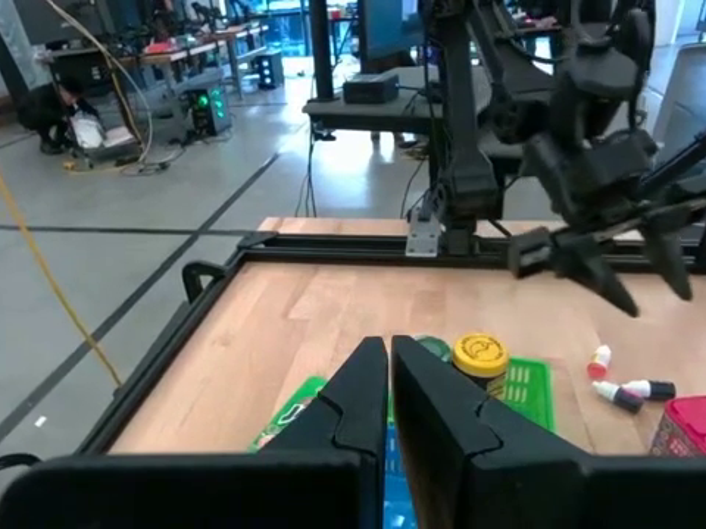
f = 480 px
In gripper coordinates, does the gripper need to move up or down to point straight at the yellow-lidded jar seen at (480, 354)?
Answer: For pointing at the yellow-lidded jar seen at (480, 354), the required vertical shift in the end effector's frame is down.
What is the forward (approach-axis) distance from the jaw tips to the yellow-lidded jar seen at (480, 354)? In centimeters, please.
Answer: Estimated 27.8 centimeters.
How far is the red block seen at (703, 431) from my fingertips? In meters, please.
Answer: It's 0.389 meters.
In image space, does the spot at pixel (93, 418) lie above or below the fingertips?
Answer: In the image, the spot at pixel (93, 418) is below the fingertips.
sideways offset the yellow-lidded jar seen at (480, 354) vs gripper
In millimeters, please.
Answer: Roughly 115 millimeters right for the yellow-lidded jar seen at (480, 354).
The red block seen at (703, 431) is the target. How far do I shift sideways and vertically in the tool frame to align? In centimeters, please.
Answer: To center the red block seen at (703, 431) on the tool axis, the gripper moves 27.2 centimeters right and 18.8 centimeters down.
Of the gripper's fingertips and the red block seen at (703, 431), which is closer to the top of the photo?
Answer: The gripper's fingertips are closer to the top edge than the red block seen at (703, 431).
